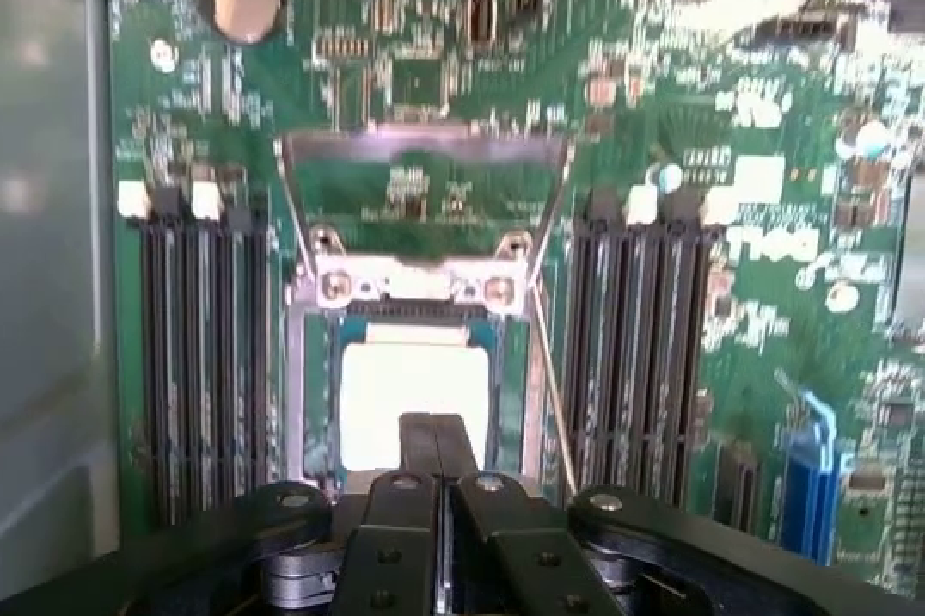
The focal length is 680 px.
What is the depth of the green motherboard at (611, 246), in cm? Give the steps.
True size ~ 22.3 cm
Edge pixels: (116, 246), (901, 246)
Apparent size = 901 - 116 = 785 px
Distance from the camera = focal length * true size / apparent size = 680 * 22.3 / 785 = 19.3 cm
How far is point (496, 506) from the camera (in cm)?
10.3
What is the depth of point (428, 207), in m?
0.19
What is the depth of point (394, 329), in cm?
19.2
